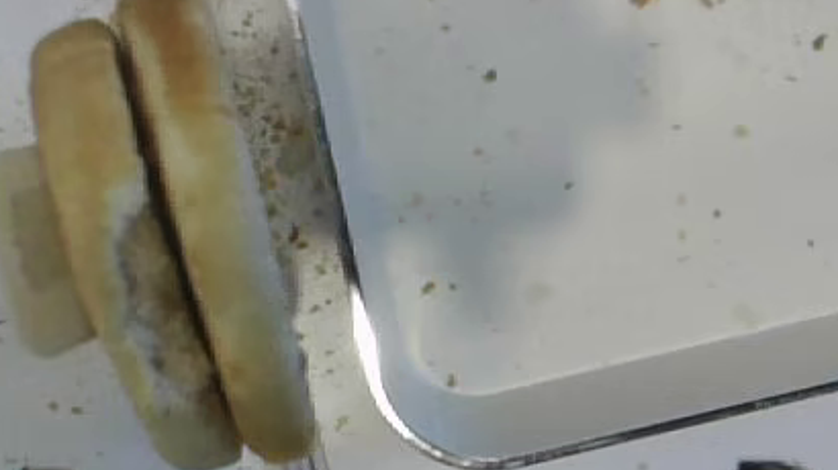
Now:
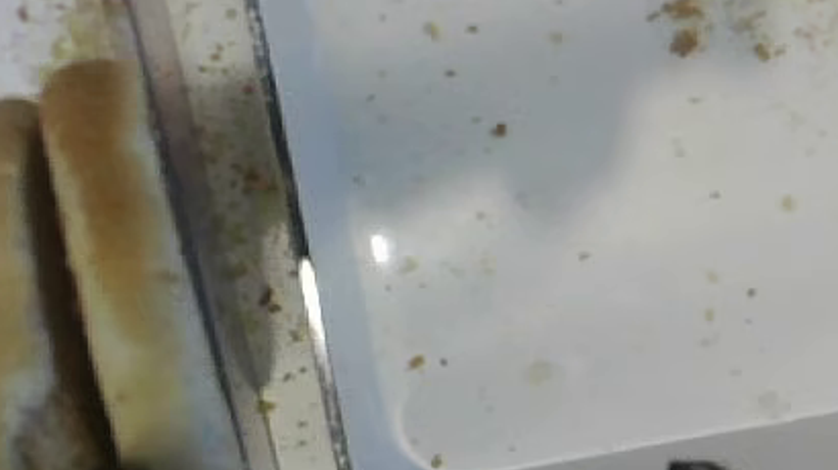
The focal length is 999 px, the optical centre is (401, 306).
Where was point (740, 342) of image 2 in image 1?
[712, 260]
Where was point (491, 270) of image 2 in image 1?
[489, 201]
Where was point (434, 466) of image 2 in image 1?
[450, 386]
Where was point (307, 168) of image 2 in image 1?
[327, 114]
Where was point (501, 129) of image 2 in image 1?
[492, 75]
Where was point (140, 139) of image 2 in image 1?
[199, 16]
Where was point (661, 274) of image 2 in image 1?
[637, 200]
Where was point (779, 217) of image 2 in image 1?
[735, 145]
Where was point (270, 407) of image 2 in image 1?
[301, 337]
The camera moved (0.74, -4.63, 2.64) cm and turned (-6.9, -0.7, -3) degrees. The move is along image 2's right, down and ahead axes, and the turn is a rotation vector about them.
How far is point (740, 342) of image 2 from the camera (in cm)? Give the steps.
Same point in image 1: (712, 260)
Lens distortion: small
Corrected for the turn = (712, 260) rotated by (6.9, 0.7, 3) degrees = (734, 155)
Shift in y = 155 - 342 = -187 px
Pixels from centre = 155 - 306 = -151 px
Depth = (focal length * move down - pixels from centre * move ahead) / shift = (999 * (-4.63) - (-151) * 2.64) / (-187) = (-4625.37 - (-398.64)) / (-187) = -4226.73 / (-187) = 22.6 cm
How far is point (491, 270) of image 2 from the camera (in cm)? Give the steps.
Same point in image 1: (489, 201)
Lens distortion: small
Corrected for the turn = (489, 201) rotated by (6.9, 0.7, 3) degrees = (512, 82)
Shift in y = 82 - 270 = -188 px
Pixels from centre = 82 - 306 = -224 px
Depth = (focal length * move down - pixels from centre * move ahead) / shift = (999 * (-4.63) - (-224) * 2.64) / (-188) = (-4625.37 - (-591.36)) / (-188) = -4034.01 / (-188) = 21.5 cm
